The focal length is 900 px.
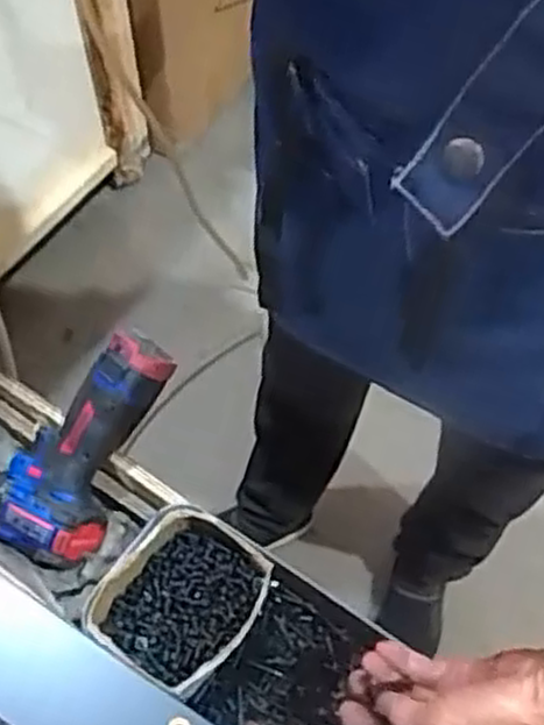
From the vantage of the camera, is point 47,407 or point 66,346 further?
point 66,346

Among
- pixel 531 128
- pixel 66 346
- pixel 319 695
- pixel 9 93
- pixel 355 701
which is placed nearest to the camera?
pixel 531 128

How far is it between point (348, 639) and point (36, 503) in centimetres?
26.7

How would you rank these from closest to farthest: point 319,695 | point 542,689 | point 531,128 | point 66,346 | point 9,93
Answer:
point 531,128 → point 542,689 → point 319,695 → point 9,93 → point 66,346

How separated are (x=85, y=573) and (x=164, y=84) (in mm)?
955

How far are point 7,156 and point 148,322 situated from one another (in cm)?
38.1

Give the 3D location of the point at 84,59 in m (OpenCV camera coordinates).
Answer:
(-0.277, -0.443, 1.365)

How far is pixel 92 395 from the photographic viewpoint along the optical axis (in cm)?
69.3

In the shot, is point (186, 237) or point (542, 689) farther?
point (186, 237)

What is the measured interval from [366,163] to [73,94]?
3.127ft

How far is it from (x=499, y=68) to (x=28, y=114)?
1.127 m

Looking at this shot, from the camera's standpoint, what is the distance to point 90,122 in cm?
143.3

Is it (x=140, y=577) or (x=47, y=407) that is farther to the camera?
(x=47, y=407)

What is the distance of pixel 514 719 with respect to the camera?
49.6cm

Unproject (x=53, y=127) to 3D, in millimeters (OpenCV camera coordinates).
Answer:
(-321, -341, 1345)

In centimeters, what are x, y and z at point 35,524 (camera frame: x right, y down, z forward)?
(-18.8, 12.8, 69.8)

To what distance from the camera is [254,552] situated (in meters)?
0.647

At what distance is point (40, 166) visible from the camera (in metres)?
1.345

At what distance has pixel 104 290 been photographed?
157.9 cm

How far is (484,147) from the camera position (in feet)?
0.997

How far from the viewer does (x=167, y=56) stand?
1.429 meters

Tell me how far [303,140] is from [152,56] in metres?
0.889

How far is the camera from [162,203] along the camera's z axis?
1634 millimetres
